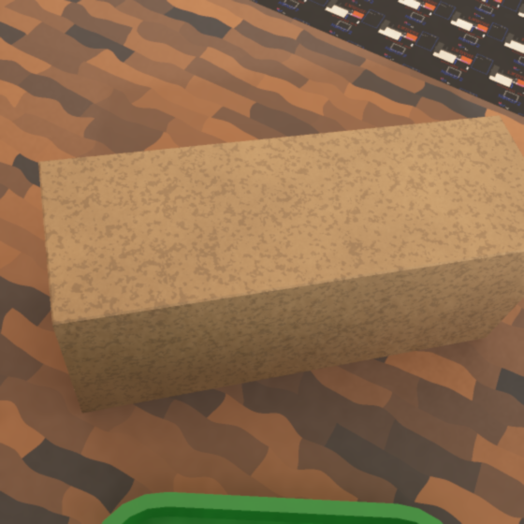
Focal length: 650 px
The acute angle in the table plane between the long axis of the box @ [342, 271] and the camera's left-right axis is 14 deg.
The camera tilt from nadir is 33 deg.
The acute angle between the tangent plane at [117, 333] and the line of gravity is 0 deg.
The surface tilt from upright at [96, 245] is 90 deg.
